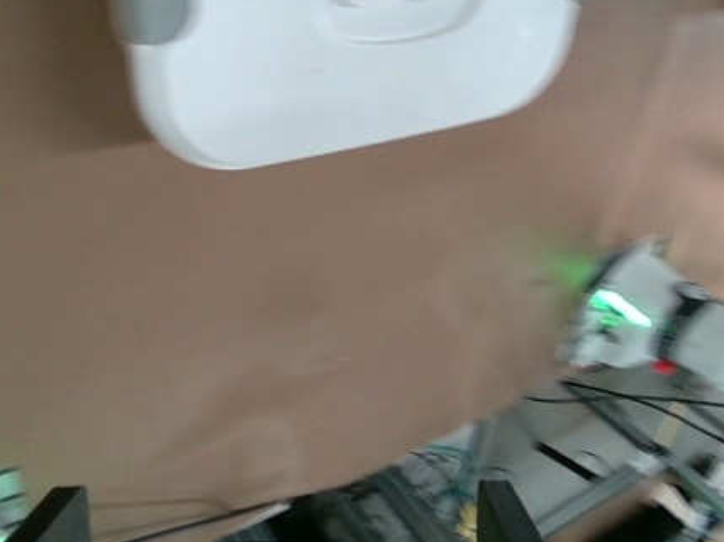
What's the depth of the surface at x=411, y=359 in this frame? It's about 90 cm away.
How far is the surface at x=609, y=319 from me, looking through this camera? It's 110 cm away.
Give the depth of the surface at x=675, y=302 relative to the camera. About 104 cm.
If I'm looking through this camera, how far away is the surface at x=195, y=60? Approximately 35 cm.
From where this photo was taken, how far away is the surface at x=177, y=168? Around 55 cm.
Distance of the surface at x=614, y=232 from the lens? 105 cm.
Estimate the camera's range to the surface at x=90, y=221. It's 53 cm away.
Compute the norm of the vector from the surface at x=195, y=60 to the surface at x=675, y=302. Estimated: 92 cm.
